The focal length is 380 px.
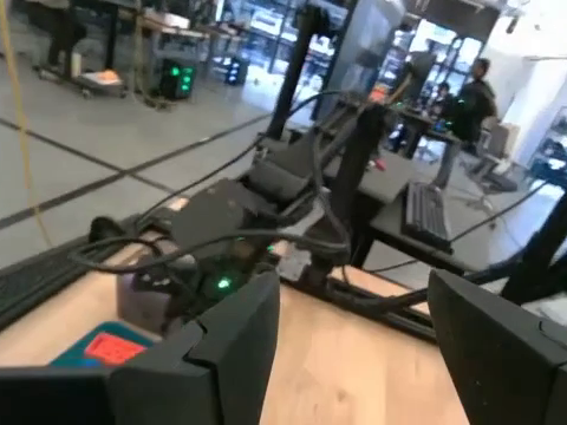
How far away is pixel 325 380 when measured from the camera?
603 mm

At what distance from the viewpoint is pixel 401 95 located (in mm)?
3384

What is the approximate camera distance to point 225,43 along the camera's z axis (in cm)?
570.5

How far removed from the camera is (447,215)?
4.022ft

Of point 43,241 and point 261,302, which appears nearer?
point 261,302

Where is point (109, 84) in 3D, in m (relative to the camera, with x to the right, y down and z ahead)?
(-1.820, -1.347, 4.184)

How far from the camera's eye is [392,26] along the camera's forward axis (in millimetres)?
1377

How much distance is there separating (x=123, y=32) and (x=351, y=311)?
466.5 centimetres

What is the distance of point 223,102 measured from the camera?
5.48 meters

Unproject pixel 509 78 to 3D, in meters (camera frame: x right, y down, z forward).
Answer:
(2.775, -1.648, 4.458)

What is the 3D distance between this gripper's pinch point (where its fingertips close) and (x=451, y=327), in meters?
0.03

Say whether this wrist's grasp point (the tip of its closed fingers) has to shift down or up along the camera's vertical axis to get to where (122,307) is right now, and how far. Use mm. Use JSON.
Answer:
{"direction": "down", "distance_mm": 122}

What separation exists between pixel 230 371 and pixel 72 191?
8.936 feet

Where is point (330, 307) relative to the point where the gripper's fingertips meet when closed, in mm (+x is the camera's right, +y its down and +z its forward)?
(77, 173, 664)

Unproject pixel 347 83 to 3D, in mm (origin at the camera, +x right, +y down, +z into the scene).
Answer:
(196, -391, 1147)

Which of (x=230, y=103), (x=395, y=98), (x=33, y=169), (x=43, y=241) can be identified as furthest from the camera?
(x=230, y=103)

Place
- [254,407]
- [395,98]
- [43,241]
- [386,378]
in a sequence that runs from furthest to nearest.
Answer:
[395,98] → [43,241] → [386,378] → [254,407]

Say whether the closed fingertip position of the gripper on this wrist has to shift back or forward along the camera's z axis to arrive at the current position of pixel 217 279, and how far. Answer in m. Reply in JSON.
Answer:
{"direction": "forward", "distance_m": 0.295}

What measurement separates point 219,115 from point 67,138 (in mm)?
2195

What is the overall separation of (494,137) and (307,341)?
4404mm

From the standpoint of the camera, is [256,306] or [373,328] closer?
[256,306]

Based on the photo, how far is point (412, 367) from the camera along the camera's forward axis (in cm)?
68.4

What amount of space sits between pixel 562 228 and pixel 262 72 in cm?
557.0

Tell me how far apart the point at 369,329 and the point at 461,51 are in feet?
16.15

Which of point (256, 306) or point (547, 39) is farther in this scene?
point (547, 39)

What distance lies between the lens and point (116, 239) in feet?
2.40

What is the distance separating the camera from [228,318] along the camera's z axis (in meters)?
0.08
